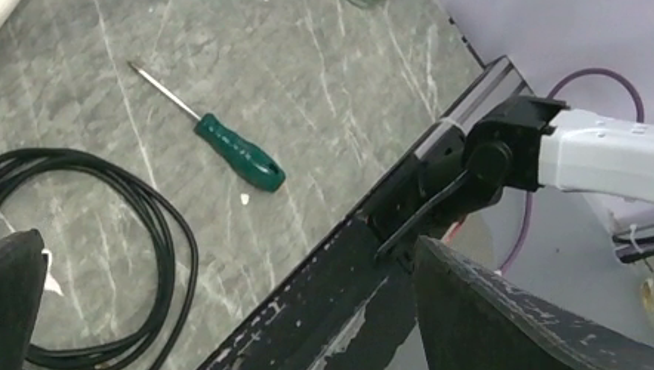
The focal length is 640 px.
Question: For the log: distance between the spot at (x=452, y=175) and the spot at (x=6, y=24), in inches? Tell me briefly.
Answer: Straight-line distance, the spot at (x=452, y=175) to the spot at (x=6, y=24): 16.2 in.

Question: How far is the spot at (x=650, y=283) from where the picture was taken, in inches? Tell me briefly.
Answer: The estimated depth of the spot at (x=650, y=283) from the camera is 35.2 in.

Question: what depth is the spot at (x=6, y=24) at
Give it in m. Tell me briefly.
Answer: The range from the camera to the spot at (x=6, y=24) is 0.447 m.

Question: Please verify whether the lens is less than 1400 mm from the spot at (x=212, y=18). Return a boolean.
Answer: true

